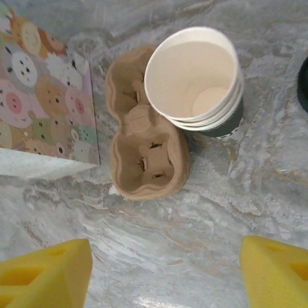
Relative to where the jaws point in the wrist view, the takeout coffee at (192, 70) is 38 mm up.
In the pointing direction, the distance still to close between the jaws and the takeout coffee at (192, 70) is 215 mm.
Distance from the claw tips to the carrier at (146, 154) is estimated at 282 mm.
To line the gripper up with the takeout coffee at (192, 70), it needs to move 31 mm right.
